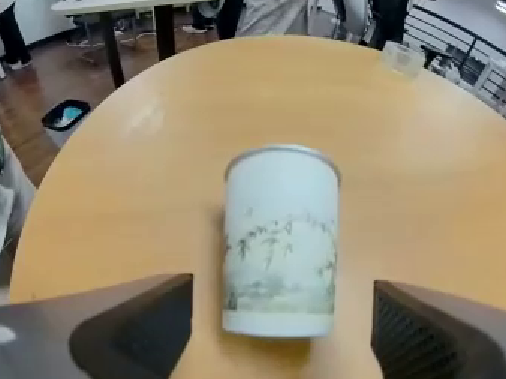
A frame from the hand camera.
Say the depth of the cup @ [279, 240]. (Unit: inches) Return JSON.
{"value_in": 4.0}
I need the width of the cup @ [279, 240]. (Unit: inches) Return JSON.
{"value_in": 2.3}
